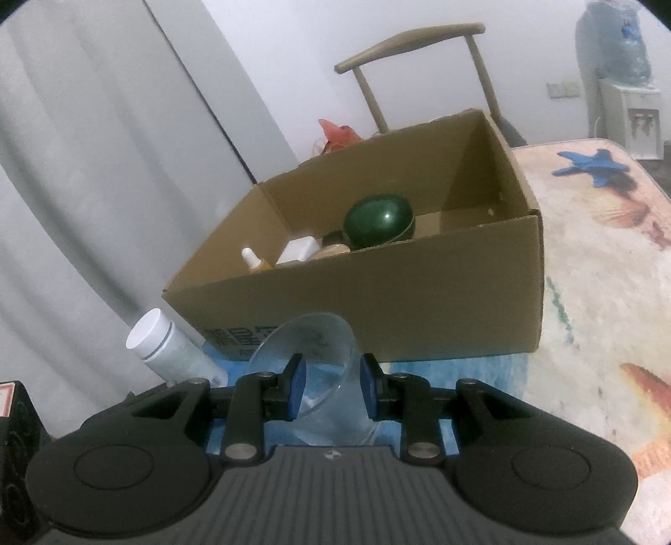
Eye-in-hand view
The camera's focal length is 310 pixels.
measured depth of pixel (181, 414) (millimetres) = 68
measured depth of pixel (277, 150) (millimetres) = 1243
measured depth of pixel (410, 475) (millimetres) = 50
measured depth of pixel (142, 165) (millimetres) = 1007
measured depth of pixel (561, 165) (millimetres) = 322
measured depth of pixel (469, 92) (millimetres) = 1241
